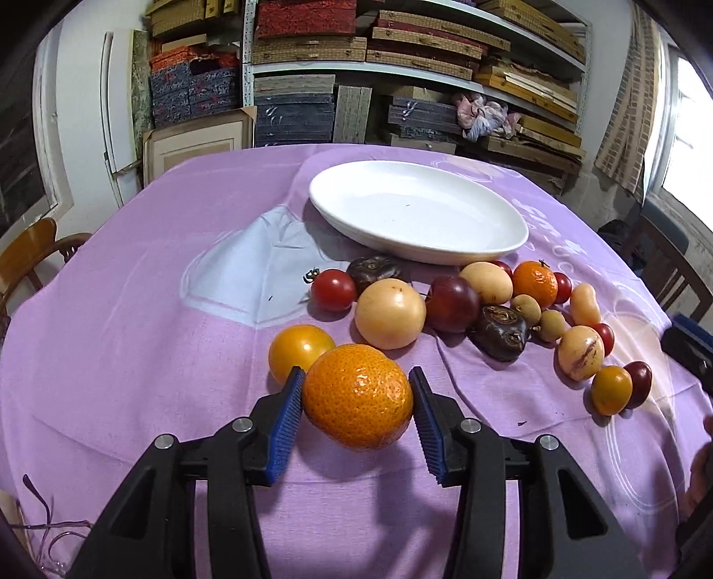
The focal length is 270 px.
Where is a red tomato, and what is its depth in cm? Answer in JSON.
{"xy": [333, 288], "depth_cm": 18.1}
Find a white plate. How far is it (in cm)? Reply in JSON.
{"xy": [414, 212], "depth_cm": 31.4}
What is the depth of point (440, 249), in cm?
20.0
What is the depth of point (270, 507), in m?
0.101
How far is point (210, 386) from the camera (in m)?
0.142
